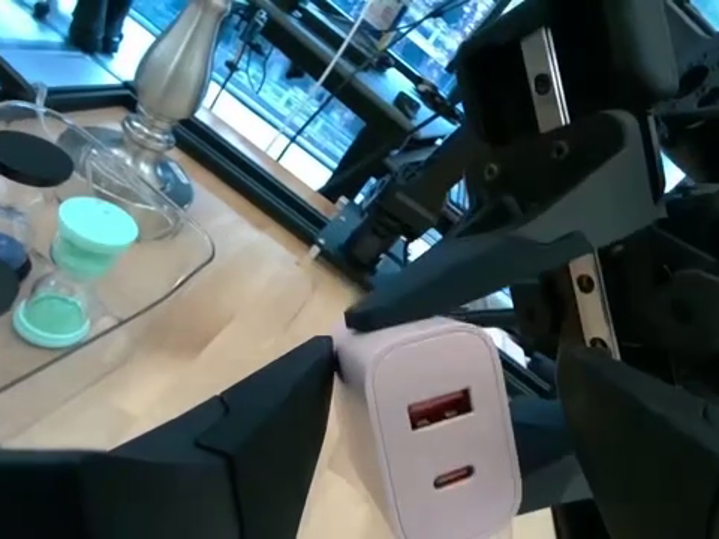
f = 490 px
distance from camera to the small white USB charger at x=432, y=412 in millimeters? 88
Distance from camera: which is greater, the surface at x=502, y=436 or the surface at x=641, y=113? surface at x=641, y=113
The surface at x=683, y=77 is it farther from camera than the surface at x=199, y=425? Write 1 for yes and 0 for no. 1
